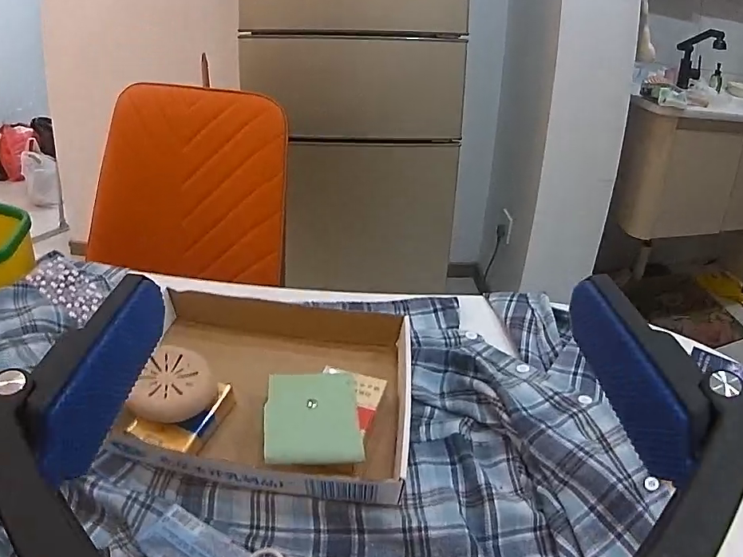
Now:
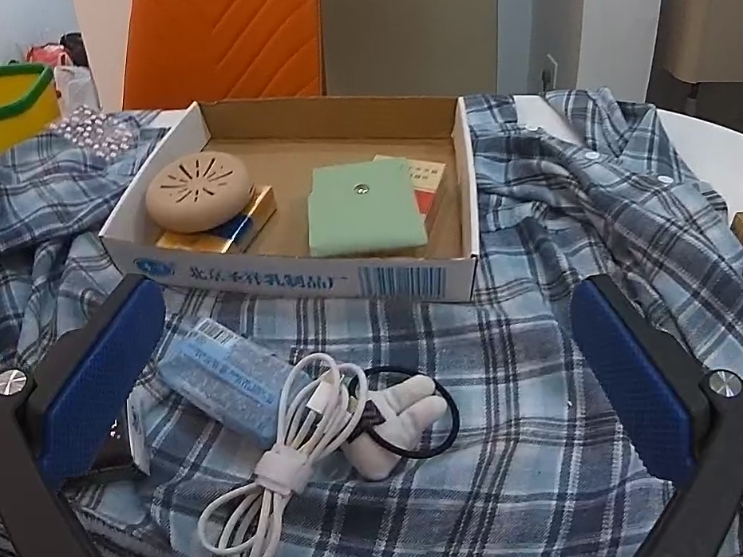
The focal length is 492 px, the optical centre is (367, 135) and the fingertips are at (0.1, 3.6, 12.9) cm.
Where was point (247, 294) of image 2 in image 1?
[208, 481]
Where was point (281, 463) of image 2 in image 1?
out of view
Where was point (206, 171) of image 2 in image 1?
[174, 366]
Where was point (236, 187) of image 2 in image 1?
[201, 389]
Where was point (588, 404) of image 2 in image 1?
out of view
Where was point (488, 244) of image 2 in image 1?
[418, 454]
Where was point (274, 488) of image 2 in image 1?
out of view
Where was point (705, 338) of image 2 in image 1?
[595, 544]
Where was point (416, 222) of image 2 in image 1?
[356, 438]
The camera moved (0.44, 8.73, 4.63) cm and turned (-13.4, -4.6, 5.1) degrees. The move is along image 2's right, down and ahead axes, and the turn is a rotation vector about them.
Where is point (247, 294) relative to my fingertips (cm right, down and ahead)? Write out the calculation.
Match in image 1: (208, 481)
Lens distortion: too large to triangulate
Estimated depth ≈ 29.0 cm
Right of the camera ≈ -7.5 cm
Down from the camera ≈ 9.9 cm
Offset = (right, down, depth) − fingertips = (-7.5, 9.9, 29.0) − (0.1, 3.6, 12.9) = (-7.6, 6.3, 16.1) cm
Would closing now pinch that exact spot? no
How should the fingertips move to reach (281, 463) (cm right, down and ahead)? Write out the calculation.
Match in image 1: out of view, so can't triangulate
Estimated depth ≈ 16.6 cm
Right of the camera ≈ -3.5 cm
Down from the camera ≈ 13.4 cm
Offset = (right, down, depth) − fingertips = (-3.5, 13.4, 16.6) − (0.1, 3.6, 12.9) = (-3.6, 9.8, 3.7) cm
Would closing now pinch that exact spot? no
